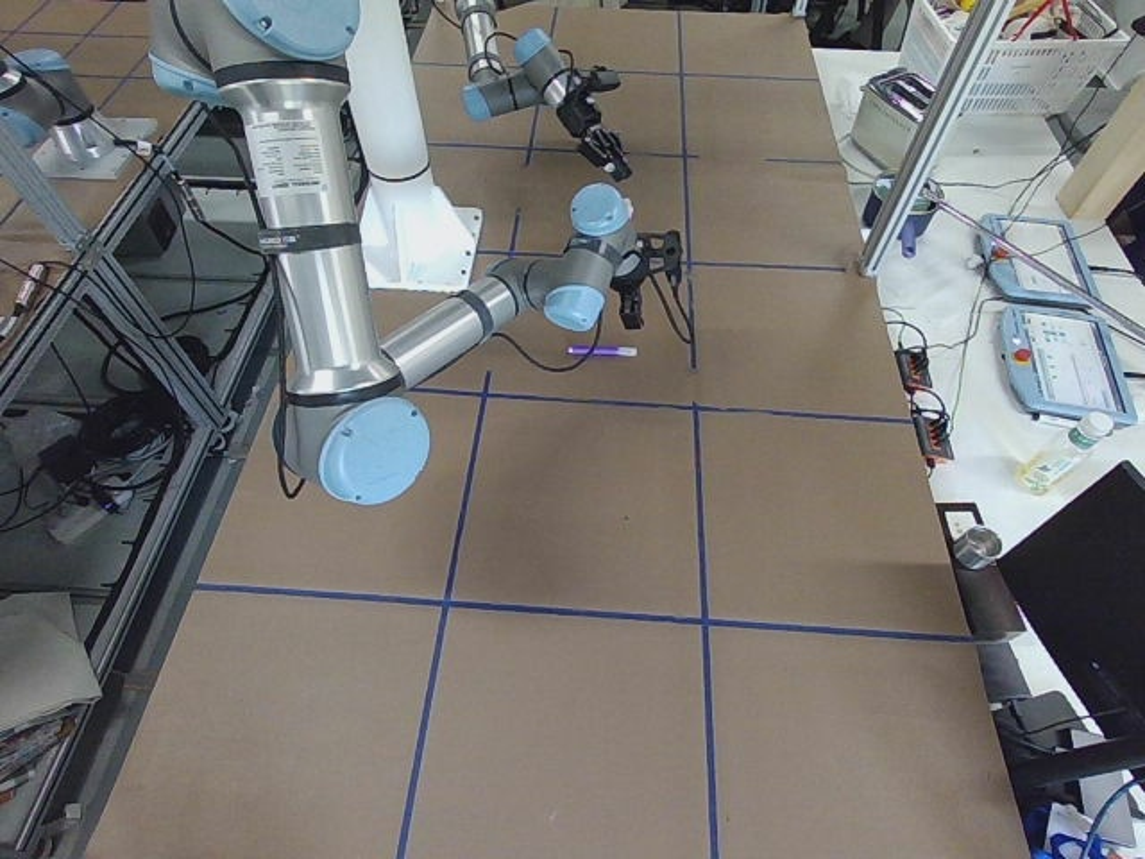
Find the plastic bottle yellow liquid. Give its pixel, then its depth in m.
(1042, 469), 1.212 m
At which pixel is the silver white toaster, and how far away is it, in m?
(893, 104), 1.755 m
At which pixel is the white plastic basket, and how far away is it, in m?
(1047, 56), 1.848 m
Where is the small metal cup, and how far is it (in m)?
(977, 548), 1.085 m
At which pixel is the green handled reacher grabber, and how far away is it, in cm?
(1056, 274), 144.3 cm
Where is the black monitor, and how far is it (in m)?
(1076, 584), 0.860 m
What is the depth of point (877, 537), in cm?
108.6
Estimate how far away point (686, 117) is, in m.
1.80
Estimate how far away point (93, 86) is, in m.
1.91
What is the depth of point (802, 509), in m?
1.12
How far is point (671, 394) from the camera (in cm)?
126.0
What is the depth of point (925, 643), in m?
0.99
